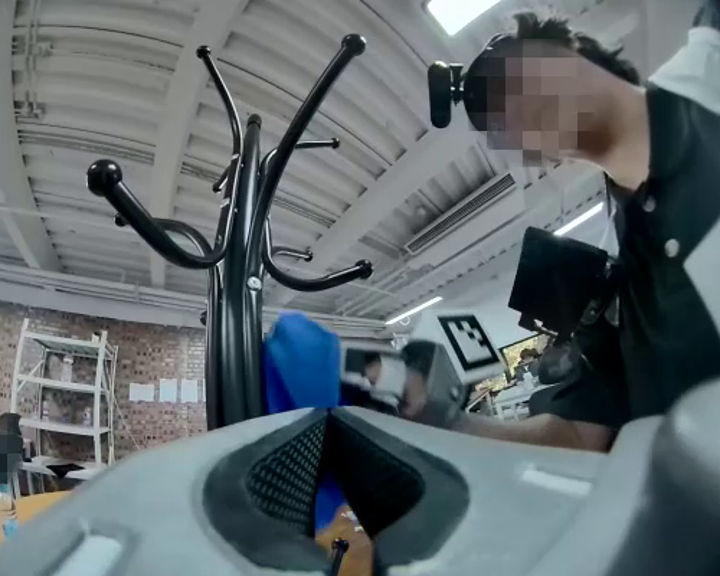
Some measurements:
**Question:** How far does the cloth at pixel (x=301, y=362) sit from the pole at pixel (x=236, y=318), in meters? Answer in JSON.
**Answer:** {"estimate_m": 0.060}

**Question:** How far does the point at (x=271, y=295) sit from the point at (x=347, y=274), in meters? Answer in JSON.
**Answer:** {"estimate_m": 3.522}

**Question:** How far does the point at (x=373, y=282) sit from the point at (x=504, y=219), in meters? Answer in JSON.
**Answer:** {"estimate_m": 2.107}

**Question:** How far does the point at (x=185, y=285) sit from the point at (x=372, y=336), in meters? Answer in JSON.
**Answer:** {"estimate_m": 3.855}

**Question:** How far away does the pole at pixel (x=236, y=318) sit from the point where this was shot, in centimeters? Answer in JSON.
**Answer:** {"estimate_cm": 14.6}

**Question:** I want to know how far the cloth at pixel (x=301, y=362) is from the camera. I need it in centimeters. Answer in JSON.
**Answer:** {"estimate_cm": 14.1}

